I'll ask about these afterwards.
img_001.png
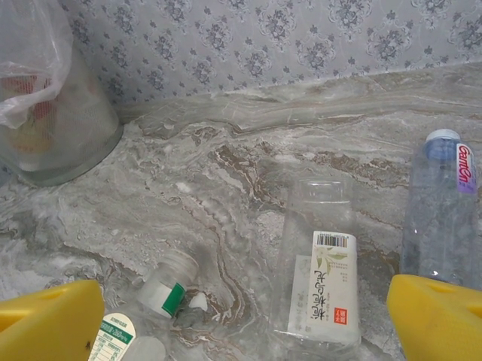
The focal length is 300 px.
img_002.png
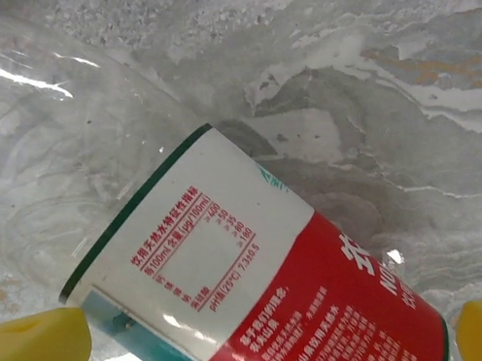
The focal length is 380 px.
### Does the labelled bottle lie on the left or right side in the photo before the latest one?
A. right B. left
A. right

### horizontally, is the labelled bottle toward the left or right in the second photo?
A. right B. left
B. left

